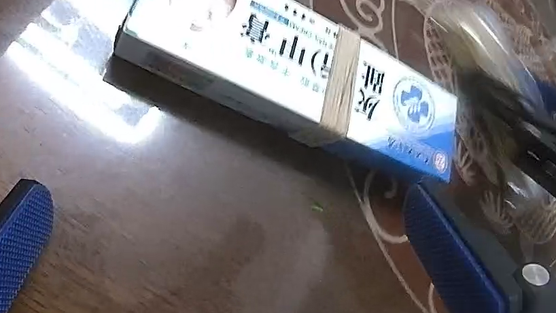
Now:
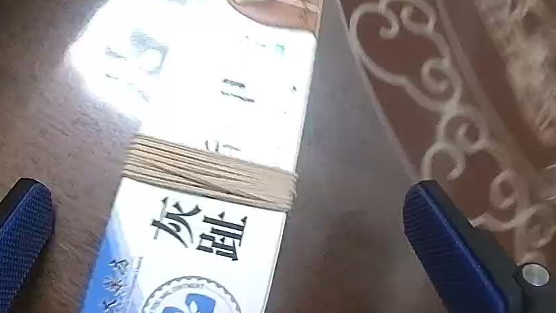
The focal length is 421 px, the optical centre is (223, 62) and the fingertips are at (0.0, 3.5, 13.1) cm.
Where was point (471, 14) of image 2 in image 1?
[420, 60]
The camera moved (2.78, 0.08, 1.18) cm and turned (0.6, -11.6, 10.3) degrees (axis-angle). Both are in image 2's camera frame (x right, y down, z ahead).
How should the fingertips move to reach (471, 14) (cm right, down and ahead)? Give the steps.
Same point in image 1: (420, 60)
Lens distortion: too large to triangulate
Estimated depth ≈ 17.8 cm
Right of the camera ≈ 12.0 cm
Down from the camera ≈ -2.3 cm
Offset = (right, down, depth) - fingertips = (12.0, -2.3, 17.8) - (0.0, 3.5, 13.1) = (12.0, -5.8, 4.7) cm
Between the fingers? no
